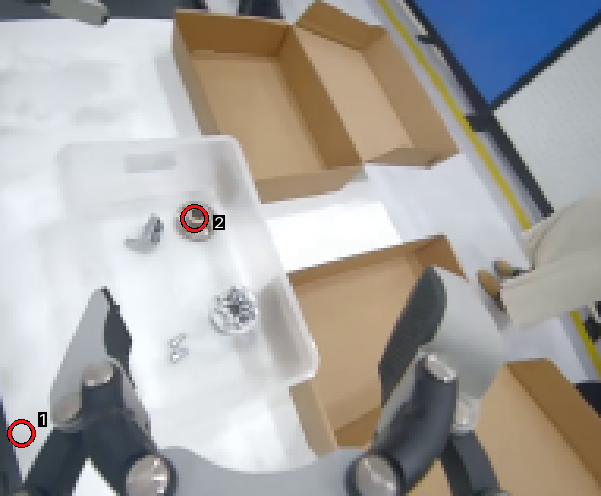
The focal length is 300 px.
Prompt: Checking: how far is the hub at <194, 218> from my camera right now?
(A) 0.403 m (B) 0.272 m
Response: A

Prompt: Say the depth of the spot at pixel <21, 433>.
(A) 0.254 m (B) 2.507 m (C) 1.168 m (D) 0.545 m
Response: A

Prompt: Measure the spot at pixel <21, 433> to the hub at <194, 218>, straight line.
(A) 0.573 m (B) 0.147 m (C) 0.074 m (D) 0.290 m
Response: D

